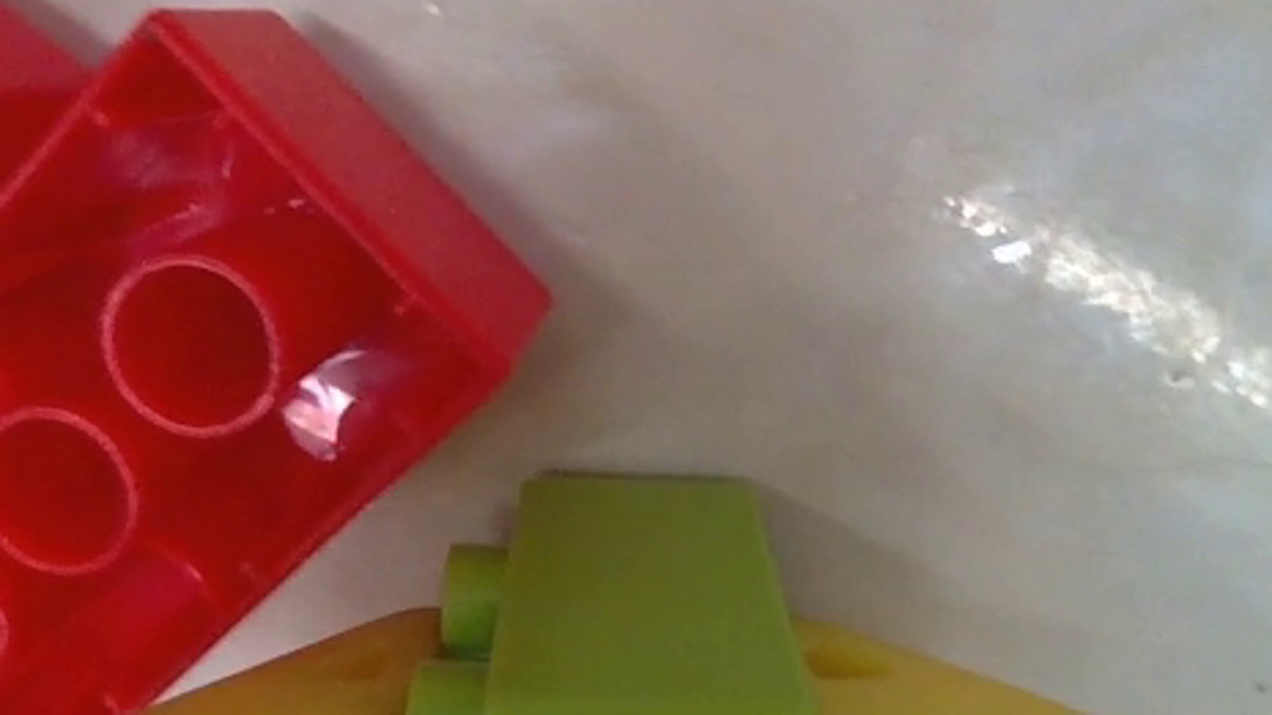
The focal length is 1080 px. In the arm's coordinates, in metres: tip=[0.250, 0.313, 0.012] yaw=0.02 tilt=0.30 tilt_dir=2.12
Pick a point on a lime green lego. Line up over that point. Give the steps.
Lime green lego: at (651, 647)
Where the gripper would land: (588, 668)
Error right in the picture ≈ 0.007 m
Error up in the picture ≈ 0.016 m
Picture right, in the arm's axes = (cos(yaw), sin(yaw)) = (cos(0.02), sin(0.02)) = (1.000, 0.020)
Picture up, in the arm's axes = (-sin(yaw), cos(yaw)) = (-0.020, 1.000)
Move = error right × picture right + error up × picture up = 0.007 × (1.000, 0.020) + 0.016 × (-0.020, 1.000) = (0.007, 0.016) m
Target = tip + move = (0.250, 0.313) + (0.007, 0.016) = (0.257, 0.329) m
Distance to move = √(0.007² + 0.016²) = 0.017 m
Lined up before moving (within 0.02 m)? 0.017 < 0.02, so yes
